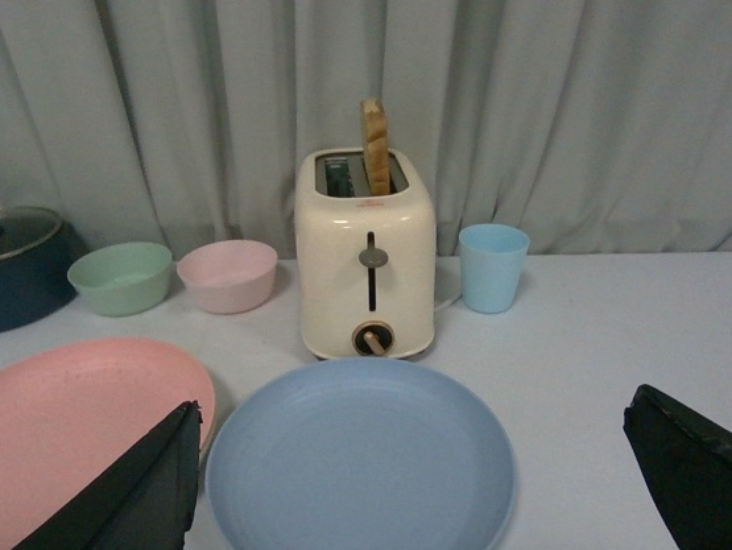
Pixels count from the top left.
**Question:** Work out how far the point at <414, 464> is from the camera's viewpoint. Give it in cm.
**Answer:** 41.3 centimeters or so.

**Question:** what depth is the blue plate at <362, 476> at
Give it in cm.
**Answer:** 40.3 centimeters.

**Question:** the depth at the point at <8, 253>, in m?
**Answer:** About 0.556 meters from the camera.

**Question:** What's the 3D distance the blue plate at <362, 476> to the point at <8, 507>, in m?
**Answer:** It's about 0.263 meters.

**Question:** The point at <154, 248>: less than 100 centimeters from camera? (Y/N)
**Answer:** Y

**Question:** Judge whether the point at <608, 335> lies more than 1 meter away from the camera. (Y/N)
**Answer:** N

